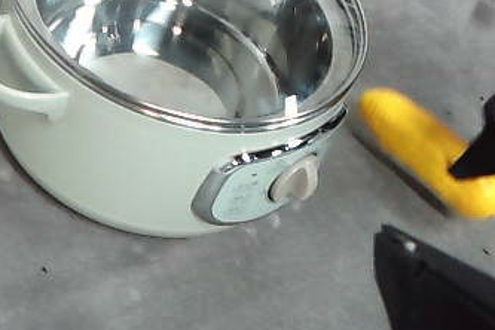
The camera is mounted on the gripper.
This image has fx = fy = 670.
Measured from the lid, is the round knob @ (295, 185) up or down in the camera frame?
down
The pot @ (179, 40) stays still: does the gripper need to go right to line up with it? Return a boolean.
true
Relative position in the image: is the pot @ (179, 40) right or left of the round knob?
left
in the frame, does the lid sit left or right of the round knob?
left
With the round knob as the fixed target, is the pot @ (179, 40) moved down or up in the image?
down
